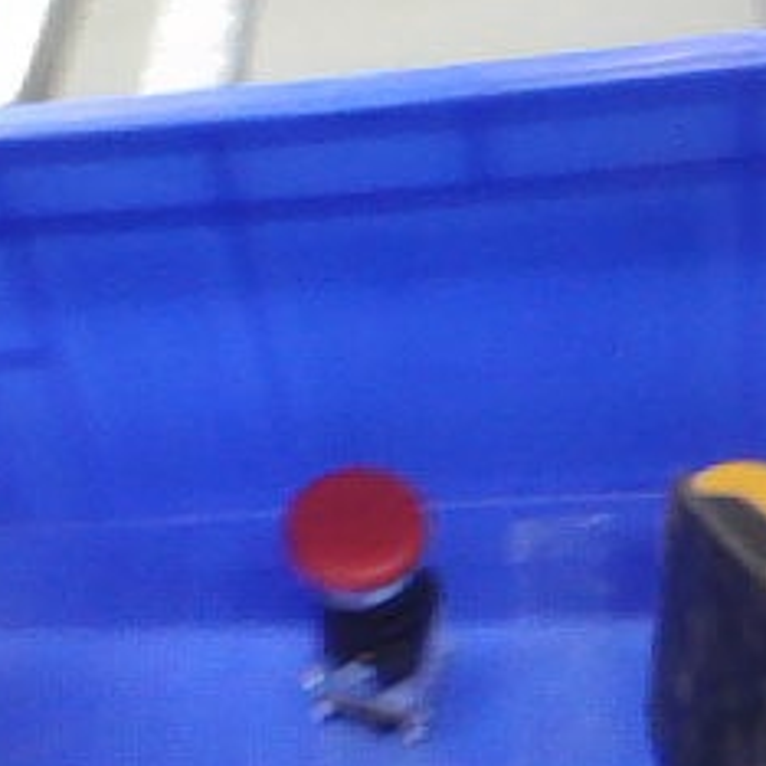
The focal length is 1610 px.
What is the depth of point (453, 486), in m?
0.505
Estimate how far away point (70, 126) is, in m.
0.434
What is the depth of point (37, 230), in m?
0.454
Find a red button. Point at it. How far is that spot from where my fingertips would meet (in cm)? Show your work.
Where the fingertips would meet: pixel (303, 630), depth ≈ 11.7 cm
Red button: pixel (355, 522), depth ≈ 41.9 cm
Ahead = object depth - fingertip depth = 41.9 - 11.7 = 30.2 cm
Right of the fingertips ≈ 2.1 cm
Down from the fingertips ≈ 5.5 cm
Distance = √(ahead² + right² + down²) = √(30.2² + 2.1² + 5.5²) = 30.8 cm
